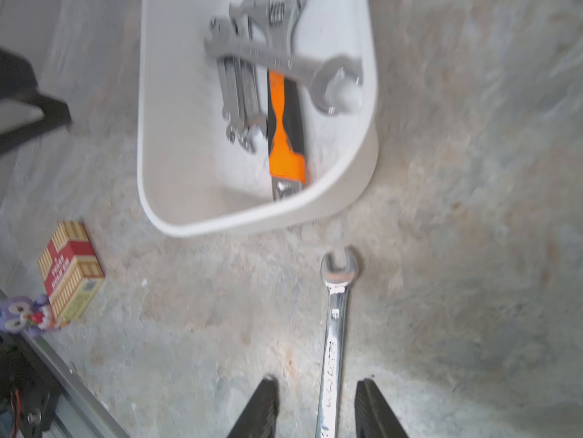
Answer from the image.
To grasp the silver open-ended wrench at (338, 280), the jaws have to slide right.
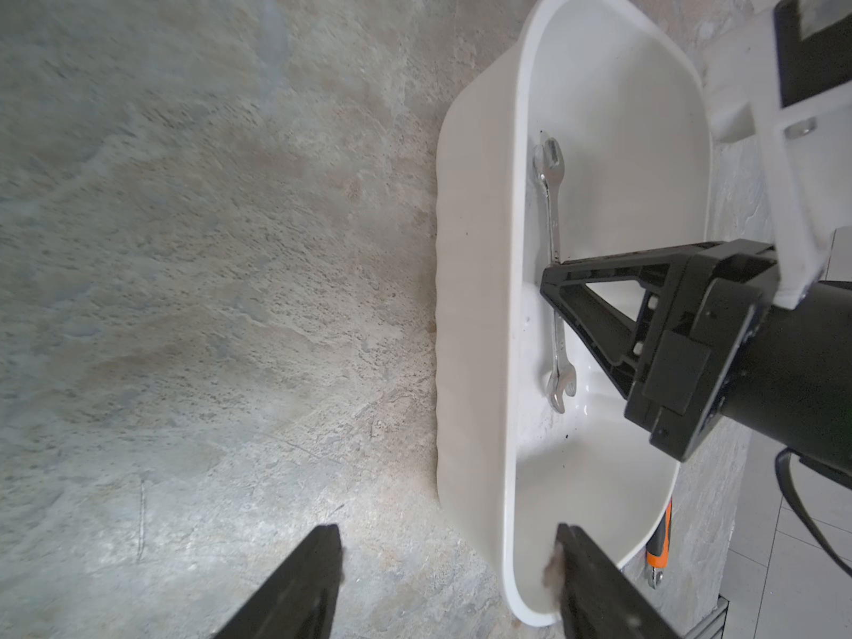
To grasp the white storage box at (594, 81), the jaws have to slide right.
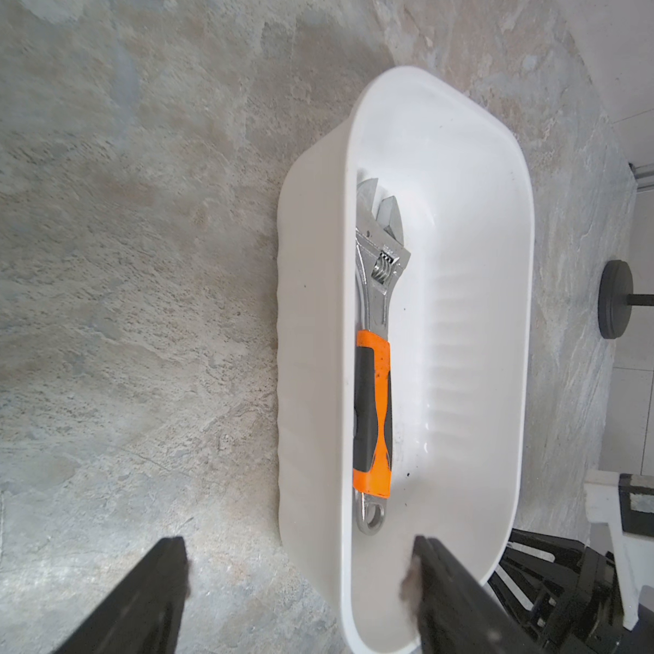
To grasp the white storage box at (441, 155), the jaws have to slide right.
